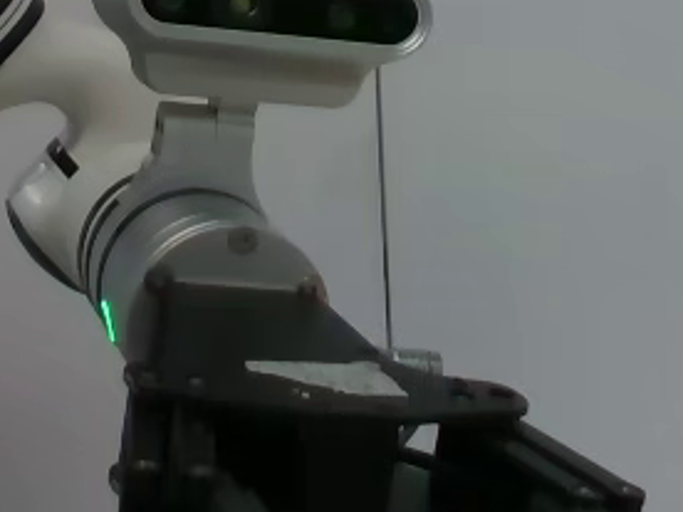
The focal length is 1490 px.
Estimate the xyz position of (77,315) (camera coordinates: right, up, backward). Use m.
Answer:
(-0.138, -0.031, -0.782)

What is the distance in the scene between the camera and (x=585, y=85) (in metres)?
0.802

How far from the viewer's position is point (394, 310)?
31.90 inches

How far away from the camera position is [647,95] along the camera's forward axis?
0.805 metres

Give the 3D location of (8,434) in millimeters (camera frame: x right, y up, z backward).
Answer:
(-175, -93, -791)

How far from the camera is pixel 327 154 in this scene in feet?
2.583

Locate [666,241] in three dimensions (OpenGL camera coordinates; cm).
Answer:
(17.6, 0.9, -82.6)

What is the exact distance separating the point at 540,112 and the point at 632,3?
74 millimetres

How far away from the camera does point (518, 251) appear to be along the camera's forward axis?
2.670 ft

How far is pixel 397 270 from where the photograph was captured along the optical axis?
804 millimetres

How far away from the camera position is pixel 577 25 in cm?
79.2

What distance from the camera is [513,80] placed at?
0.791 meters

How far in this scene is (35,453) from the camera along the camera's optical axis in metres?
0.795
